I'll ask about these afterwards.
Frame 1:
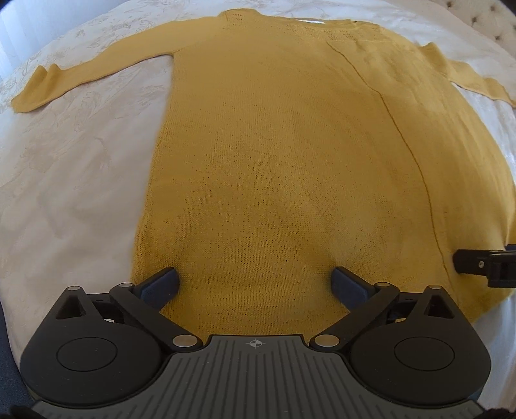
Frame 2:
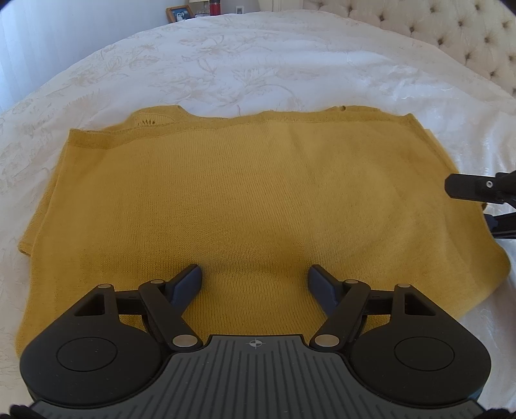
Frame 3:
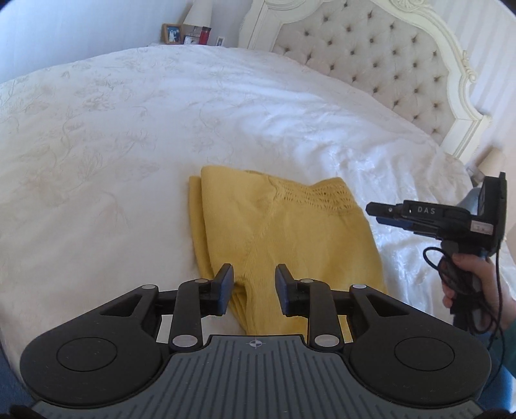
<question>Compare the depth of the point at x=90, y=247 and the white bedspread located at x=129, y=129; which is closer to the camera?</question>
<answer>point at x=90, y=247</answer>
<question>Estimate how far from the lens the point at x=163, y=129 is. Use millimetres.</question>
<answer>365</answer>
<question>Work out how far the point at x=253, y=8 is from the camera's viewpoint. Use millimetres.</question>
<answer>1205</answer>
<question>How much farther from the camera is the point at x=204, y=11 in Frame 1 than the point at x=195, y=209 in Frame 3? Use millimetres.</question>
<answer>66</answer>
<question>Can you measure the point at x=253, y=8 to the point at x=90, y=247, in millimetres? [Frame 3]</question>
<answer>1784</answer>
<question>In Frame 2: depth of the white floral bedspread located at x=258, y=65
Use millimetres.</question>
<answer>321</answer>
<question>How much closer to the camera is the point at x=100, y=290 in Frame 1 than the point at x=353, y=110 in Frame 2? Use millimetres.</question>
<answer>130</answer>
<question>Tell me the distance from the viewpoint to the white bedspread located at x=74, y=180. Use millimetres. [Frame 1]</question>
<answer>162</answer>
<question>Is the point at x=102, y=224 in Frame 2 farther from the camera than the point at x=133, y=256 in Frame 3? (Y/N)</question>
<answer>N</answer>
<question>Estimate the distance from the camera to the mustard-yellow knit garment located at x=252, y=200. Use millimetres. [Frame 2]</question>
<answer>169</answer>
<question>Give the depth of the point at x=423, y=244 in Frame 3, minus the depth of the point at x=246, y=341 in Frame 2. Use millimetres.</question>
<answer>332</answer>
